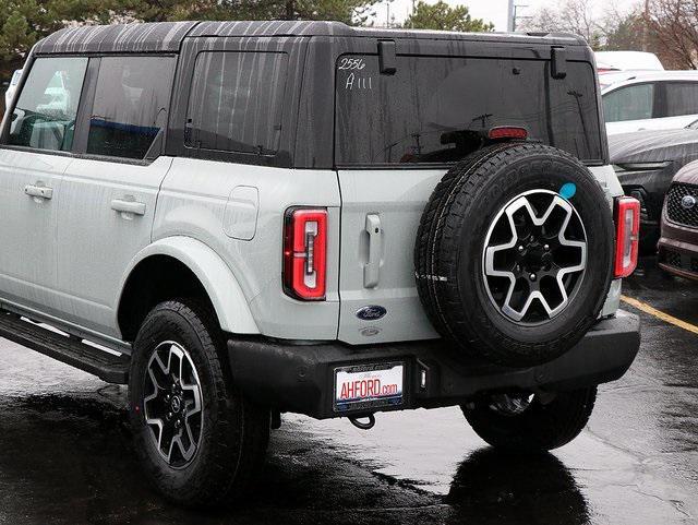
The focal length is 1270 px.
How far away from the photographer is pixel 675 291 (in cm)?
1043

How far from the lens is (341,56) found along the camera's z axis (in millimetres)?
4609

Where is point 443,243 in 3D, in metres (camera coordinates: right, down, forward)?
(0.33, -0.06, 4.43)

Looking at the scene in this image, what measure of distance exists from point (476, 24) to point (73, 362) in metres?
32.1

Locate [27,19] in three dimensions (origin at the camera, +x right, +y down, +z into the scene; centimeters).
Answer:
(-900, -682, 3556)

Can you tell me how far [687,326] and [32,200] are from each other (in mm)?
4932

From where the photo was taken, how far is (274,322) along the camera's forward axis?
14.9ft

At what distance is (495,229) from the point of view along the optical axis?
4.52 m

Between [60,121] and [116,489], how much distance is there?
72.0 inches

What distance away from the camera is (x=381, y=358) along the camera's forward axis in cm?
460

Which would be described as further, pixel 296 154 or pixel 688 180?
pixel 688 180

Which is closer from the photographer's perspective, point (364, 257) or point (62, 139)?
point (364, 257)

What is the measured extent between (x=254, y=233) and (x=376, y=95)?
2.25 ft

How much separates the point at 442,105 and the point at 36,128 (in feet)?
7.75

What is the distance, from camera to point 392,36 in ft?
15.5

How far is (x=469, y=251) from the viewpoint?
14.4 feet

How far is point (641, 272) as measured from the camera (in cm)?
1144

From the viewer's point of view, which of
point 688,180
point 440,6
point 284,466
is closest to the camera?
point 284,466

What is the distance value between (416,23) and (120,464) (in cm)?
3193

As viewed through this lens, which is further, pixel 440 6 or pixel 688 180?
pixel 440 6

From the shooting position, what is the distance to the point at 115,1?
113 ft

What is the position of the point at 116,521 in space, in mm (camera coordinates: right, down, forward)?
(-885, 982, 4820)

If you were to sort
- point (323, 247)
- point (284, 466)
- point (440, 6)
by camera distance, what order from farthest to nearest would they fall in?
1. point (440, 6)
2. point (284, 466)
3. point (323, 247)
